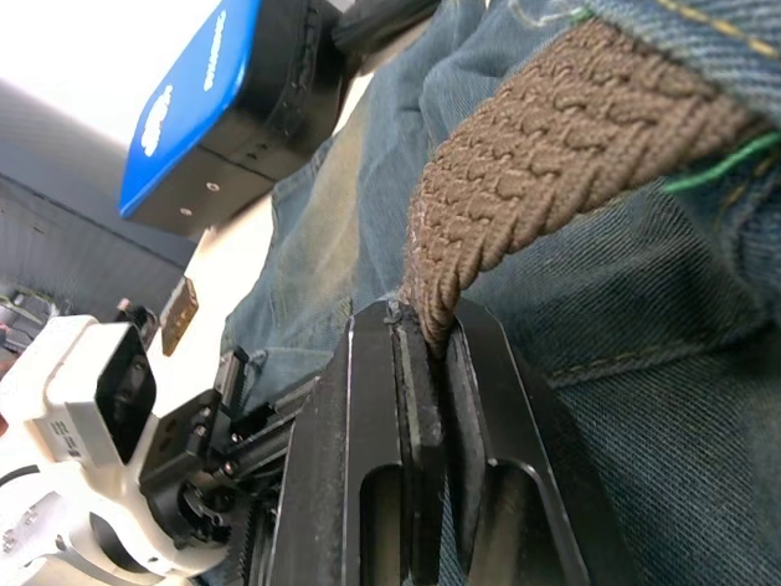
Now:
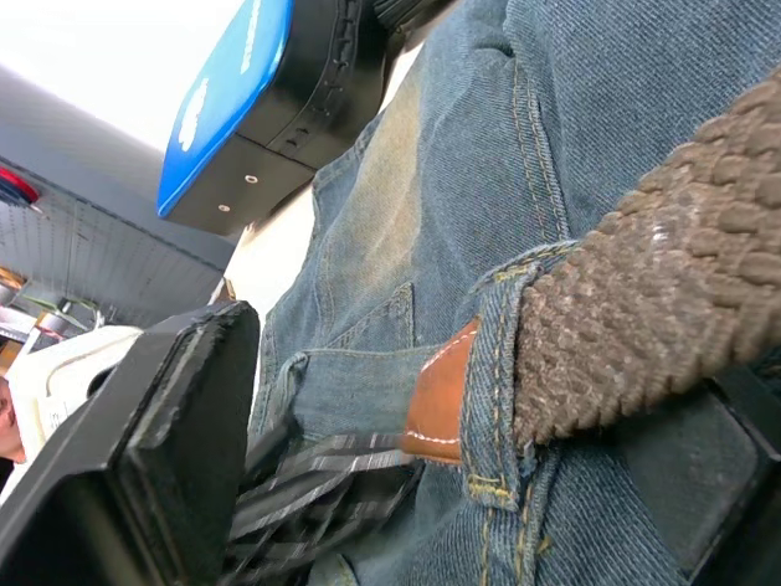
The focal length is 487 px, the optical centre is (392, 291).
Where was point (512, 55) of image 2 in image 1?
[425, 125]
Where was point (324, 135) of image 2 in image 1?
[283, 151]
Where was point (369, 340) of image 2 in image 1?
[314, 345]
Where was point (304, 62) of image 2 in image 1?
[264, 86]
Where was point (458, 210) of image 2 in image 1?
[382, 248]
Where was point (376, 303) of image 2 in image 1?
[321, 313]
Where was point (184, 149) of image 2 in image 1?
[147, 154]
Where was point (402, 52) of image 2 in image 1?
[358, 75]
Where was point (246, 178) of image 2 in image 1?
[208, 185]
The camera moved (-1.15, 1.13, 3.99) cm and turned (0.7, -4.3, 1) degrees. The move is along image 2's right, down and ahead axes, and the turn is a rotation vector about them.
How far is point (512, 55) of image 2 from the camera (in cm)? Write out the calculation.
In image 1: (425, 125)
Lens distortion: small
Without the rotation = (425, 125) rotated by (-0.7, 4.3, -1) degrees = (459, 129)
Shift in y = 129 - 55 = 74 px
Pixels from centre = 129 - 291 = -162 px
Depth = (focal length * move down - pixels from centre * move ahead) / shift = (487 * 1.13 - (-162) * 3.99) / 74 = (550.31 - (-646.38)) / 74 = 1196.69 / 74 = 16.2 cm
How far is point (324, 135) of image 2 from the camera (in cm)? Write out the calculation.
In image 1: (283, 151)
Lens distortion: small
Without the rotation = (283, 151) rotated by (-0.7, 4.3, -1) degrees = (319, 161)
Shift in y = 161 - 135 = 26 px
Pixels from centre = 161 - 291 = -130 px
Depth = (focal length * move down - pixels from centre * move ahead) / shift = (487 * 1.13 - (-130) * 3.99) / 26 = (550.31 - (-518.7)) / 26 = 1069.01 / 26 = 41.1 cm
